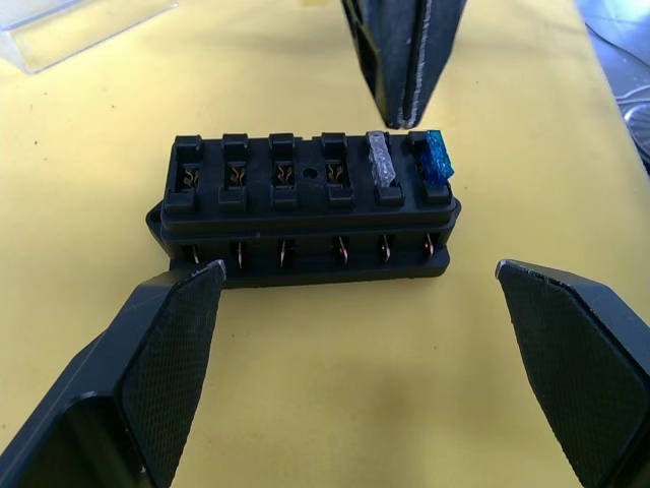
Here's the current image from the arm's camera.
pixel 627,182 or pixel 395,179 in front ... pixel 395,179
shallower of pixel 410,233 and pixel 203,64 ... pixel 410,233
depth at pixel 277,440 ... 11 cm
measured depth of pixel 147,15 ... 23 cm
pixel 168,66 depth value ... 21 cm
